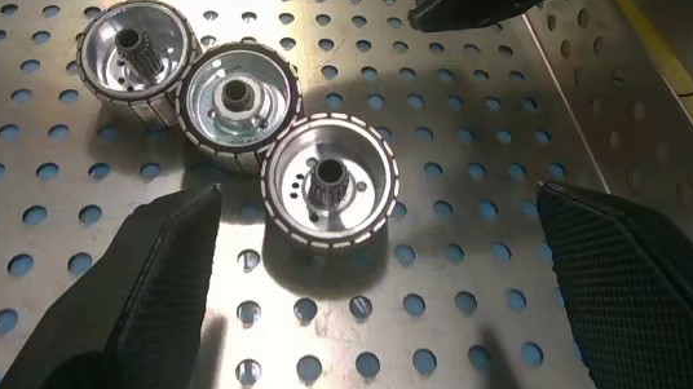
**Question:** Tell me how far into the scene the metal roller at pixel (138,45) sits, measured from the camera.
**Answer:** In camera coordinates, the metal roller at pixel (138,45) has a depth of 0.155 metres.

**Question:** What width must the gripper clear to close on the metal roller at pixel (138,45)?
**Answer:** Side to side, the width of the metal roller at pixel (138,45) is about 0.036 metres.

